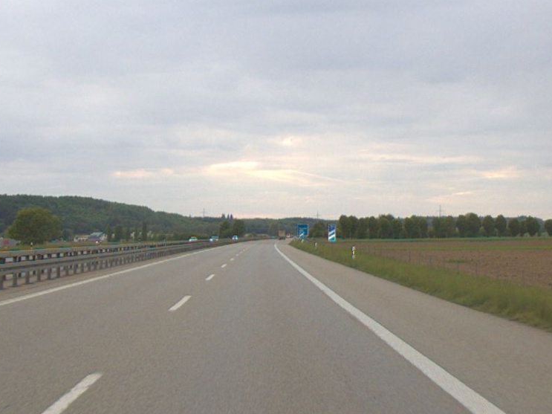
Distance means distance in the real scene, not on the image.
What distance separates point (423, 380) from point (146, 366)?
3.26m

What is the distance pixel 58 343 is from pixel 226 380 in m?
4.68

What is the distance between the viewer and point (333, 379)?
1301cm

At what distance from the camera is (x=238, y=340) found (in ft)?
59.0

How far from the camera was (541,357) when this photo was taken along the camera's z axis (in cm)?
1576

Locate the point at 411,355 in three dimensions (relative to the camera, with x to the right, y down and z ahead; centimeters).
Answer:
(176, 185, 1559)

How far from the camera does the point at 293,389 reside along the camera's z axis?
12.1 metres

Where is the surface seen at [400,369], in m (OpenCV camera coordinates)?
(1.46, 1.82, 14.03)

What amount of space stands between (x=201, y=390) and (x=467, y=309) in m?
15.3

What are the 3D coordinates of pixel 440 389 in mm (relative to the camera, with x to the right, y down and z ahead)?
(1696, 1787, 12265)

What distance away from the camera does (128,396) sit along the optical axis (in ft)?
37.7

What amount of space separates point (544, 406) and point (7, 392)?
17.0 feet

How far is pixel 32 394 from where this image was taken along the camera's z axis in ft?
37.9

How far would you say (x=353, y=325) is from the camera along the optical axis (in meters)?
21.3

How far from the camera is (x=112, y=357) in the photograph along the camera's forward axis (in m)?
15.2

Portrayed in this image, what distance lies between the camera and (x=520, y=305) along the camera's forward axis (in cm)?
2437
